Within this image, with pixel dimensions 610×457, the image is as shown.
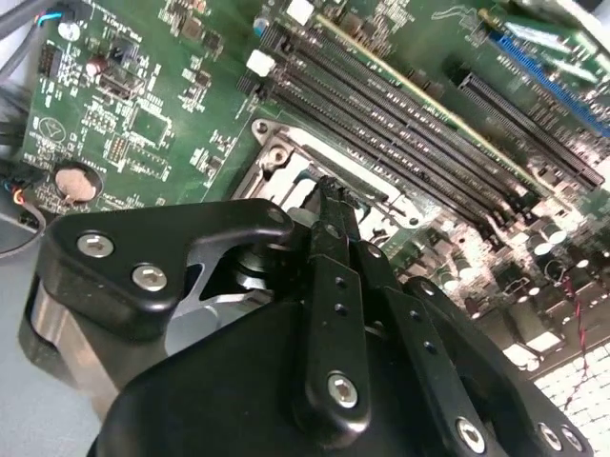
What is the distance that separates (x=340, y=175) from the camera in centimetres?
18.9

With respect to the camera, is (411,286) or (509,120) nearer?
(411,286)

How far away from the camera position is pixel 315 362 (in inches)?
2.57

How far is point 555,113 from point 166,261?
0.581 feet

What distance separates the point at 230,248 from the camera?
97mm

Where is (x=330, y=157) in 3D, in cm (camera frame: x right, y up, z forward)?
(1.3, 3.3, 18.3)

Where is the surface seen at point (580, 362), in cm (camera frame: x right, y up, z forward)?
(15.4, -7.5, 20.7)

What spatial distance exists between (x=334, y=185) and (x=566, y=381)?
0.178 metres

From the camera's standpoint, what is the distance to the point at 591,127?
16.9 cm

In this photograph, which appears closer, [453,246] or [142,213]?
[142,213]

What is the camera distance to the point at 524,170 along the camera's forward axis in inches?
7.05

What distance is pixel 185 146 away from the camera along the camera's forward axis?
18.4 cm

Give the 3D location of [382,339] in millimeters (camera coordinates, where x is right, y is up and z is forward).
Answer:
(19, -27, 89)

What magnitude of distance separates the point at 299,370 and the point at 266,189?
0.131m

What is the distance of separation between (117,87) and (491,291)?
0.756 ft

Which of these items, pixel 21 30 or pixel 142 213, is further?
pixel 21 30

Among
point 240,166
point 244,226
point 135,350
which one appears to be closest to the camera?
point 135,350

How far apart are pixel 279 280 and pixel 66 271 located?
59 mm

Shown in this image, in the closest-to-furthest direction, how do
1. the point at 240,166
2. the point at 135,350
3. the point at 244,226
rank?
1. the point at 135,350
2. the point at 244,226
3. the point at 240,166

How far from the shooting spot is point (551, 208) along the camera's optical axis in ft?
0.639

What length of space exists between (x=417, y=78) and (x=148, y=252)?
0.447 ft

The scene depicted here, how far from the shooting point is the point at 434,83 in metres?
0.161

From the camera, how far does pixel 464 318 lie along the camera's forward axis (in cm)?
10.9
